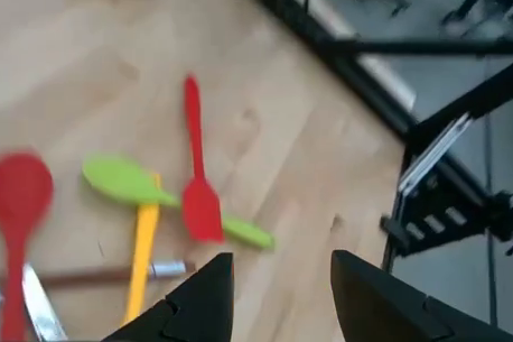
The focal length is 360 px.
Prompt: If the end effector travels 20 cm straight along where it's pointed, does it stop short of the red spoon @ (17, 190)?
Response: nope

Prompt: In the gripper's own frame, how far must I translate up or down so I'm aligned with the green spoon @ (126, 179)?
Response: The up/down offset of the green spoon @ (126, 179) from the tool axis, in the gripper's own frame, is 3.2 cm down.

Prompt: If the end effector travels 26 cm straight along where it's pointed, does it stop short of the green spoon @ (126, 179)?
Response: nope

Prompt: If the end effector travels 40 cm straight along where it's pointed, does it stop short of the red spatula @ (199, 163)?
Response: nope

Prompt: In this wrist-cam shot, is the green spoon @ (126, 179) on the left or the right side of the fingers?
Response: Easy: left.

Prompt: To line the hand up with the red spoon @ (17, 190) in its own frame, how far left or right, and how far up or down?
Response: Aligning the claw with the red spoon @ (17, 190) in the gripper's own frame takes 17.2 cm left and 2.5 cm down.

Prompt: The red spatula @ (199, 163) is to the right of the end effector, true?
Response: nope

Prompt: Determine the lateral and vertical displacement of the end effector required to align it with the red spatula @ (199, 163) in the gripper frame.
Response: It's 5.5 cm left and 3.1 cm down in the gripper's frame.

